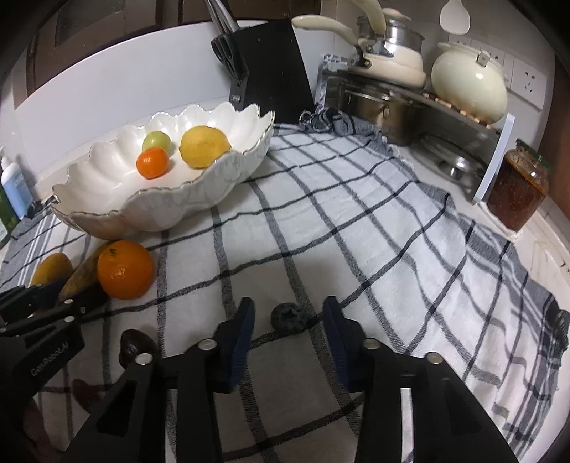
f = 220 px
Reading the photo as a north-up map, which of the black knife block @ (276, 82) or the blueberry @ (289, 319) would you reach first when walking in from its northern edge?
the black knife block
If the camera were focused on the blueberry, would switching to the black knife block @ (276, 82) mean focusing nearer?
no
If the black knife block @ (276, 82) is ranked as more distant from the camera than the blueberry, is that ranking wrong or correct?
correct
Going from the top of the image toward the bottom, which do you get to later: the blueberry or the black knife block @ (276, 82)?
the blueberry
